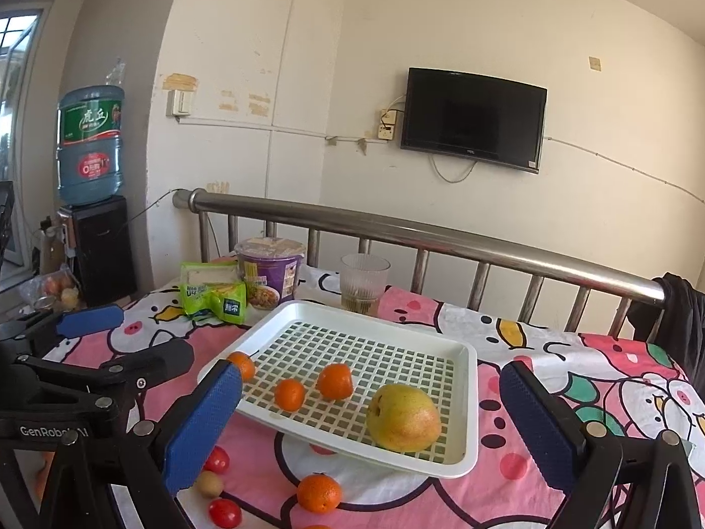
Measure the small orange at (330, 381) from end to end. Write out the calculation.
True span ≈ 4.1 cm
Endpoints: (316, 381), (352, 381)
Apparent span = 352 - 316 = 36 px
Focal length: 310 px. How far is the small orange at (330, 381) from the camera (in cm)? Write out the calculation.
Depth = focal length * true span / apparent span = 310 * 4.1 / 36 = 35.3 cm
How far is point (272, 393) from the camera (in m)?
0.34
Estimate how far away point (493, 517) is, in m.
0.21
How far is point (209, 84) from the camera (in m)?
0.85
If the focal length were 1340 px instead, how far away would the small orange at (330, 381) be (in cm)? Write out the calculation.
Depth = focal length * true span / apparent span = 1340 * 4.1 / 36 = 152.6 cm
